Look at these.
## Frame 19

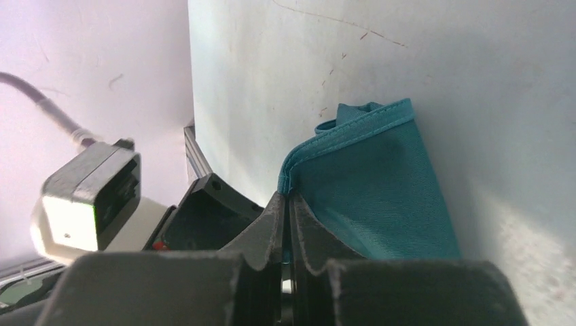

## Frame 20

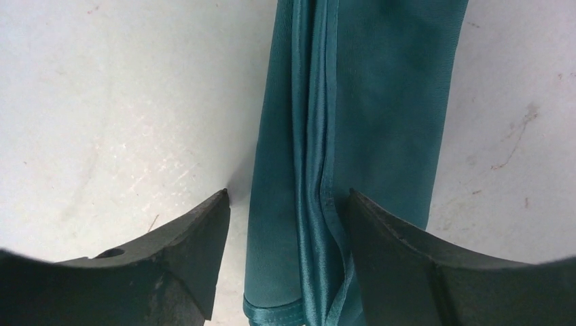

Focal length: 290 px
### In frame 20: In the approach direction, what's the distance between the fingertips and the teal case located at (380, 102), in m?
0.036 meters

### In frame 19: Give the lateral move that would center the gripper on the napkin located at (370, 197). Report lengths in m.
right 0.042 meters

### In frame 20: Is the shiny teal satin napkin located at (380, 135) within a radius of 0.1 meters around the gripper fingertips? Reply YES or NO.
YES

